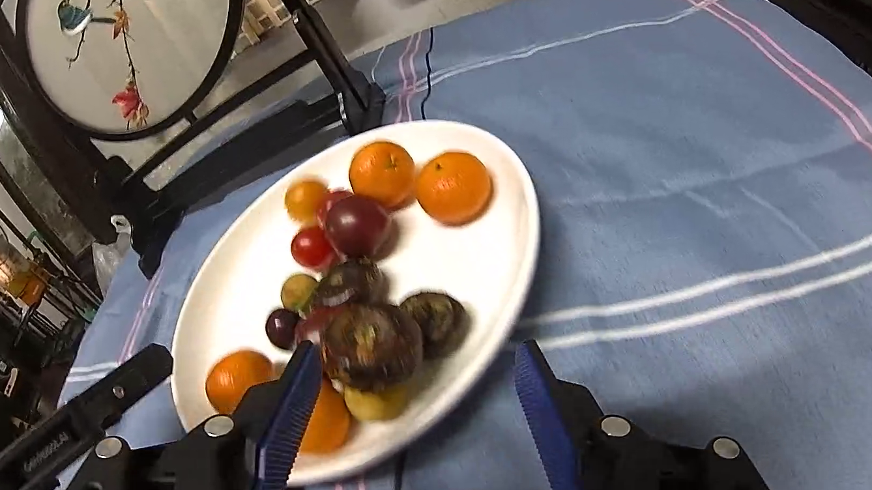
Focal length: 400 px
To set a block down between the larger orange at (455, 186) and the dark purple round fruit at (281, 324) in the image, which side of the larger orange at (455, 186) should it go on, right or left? left
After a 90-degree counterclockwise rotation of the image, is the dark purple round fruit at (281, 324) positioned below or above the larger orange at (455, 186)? below
